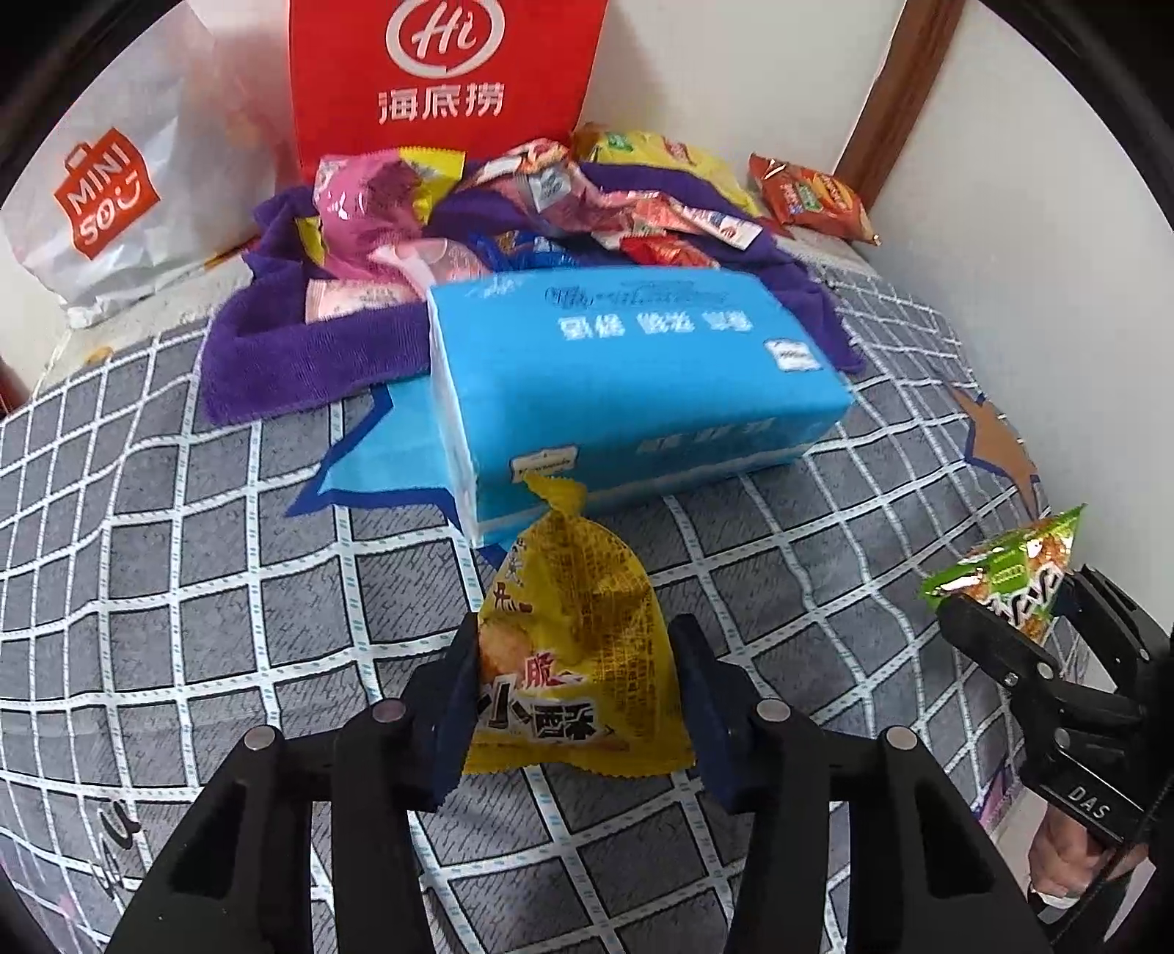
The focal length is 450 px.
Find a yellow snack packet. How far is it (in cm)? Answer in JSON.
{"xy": [572, 637], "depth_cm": 9.2}
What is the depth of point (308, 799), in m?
0.06
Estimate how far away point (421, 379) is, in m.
0.19
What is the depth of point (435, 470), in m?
0.17
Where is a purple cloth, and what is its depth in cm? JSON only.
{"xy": [266, 362], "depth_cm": 14.8}
